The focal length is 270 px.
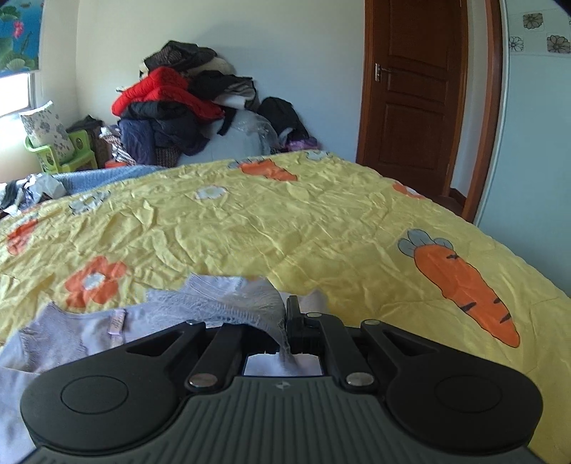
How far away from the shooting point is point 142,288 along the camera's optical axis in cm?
27.3

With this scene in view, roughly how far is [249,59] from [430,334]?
2.025m

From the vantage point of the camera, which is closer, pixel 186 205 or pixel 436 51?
pixel 186 205

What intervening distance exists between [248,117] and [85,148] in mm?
1432

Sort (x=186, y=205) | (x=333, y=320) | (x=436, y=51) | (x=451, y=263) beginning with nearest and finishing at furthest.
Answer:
(x=333, y=320), (x=451, y=263), (x=186, y=205), (x=436, y=51)

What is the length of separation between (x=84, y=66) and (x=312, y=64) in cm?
216.2

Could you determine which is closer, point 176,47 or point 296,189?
point 296,189

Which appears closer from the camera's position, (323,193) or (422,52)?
(323,193)

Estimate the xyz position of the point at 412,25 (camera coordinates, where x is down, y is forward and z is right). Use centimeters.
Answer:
(-161.3, 135.9, 99.4)

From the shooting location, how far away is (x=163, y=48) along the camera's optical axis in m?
1.261

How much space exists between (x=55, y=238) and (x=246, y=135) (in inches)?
50.64

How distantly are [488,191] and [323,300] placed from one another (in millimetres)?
1102

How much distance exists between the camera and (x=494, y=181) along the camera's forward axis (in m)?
0.839

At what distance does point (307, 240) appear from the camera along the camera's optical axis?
0.361 metres

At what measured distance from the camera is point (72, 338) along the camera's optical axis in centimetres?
19.3

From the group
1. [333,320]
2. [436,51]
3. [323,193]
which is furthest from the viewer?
[436,51]

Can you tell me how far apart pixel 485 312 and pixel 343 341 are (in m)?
0.276

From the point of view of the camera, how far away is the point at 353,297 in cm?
27.1

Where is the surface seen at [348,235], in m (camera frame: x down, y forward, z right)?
(-0.003, 0.371, 0.095)

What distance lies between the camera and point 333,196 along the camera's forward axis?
1.582 ft

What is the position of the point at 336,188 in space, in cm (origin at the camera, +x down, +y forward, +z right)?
(-9.8, 51.9, 10.8)

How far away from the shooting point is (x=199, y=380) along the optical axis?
0.057m

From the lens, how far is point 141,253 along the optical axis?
0.329 m
